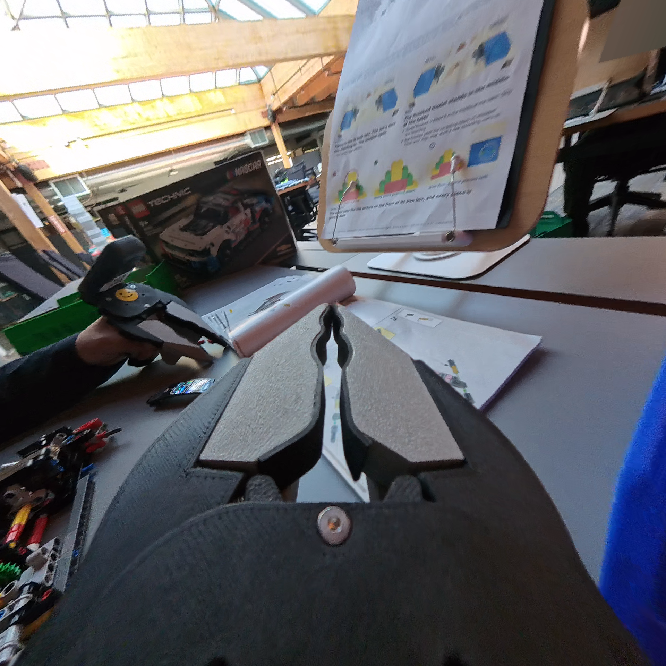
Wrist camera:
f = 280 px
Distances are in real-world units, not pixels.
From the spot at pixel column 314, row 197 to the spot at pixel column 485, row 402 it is 488.0 cm.
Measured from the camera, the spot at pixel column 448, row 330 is 28.8 cm away.
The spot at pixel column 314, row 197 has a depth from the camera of 452.1 cm.
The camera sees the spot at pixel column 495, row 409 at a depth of 20.0 cm.
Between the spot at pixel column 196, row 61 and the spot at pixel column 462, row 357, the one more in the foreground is the spot at pixel column 462, row 357.
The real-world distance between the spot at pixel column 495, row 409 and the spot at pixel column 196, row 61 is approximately 669.1 cm.
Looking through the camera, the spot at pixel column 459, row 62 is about 30.9 cm away.
